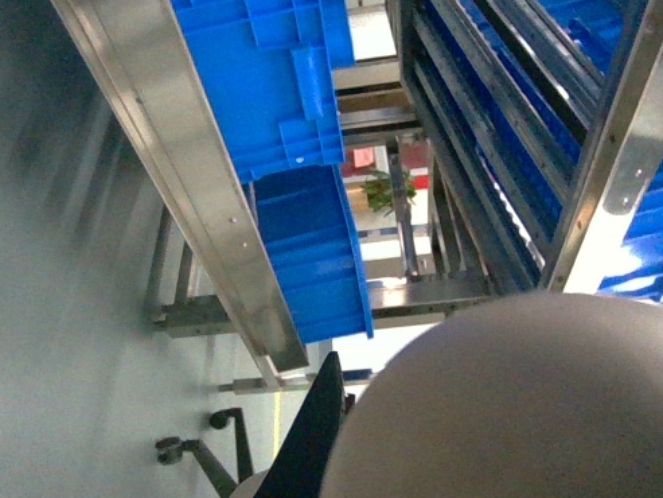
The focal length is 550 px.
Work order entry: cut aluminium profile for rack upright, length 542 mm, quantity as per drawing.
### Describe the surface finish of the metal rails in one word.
Shiny

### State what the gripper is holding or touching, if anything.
It can't be told for certain, as a large blurry pale shape fills the lower right and no clear grip is visible.

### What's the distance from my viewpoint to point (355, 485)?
8 centimetres

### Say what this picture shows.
A tilted close-up view shows blue plastic bins on a metal rack above a grey floor, with a large blurry pale rounded shape in the foreground.

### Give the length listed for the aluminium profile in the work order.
542 mm

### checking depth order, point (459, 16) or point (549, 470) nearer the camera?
point (549, 470)

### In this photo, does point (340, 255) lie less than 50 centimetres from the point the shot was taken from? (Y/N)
N

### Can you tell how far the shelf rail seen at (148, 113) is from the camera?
58 centimetres

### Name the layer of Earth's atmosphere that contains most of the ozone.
The stratosphere

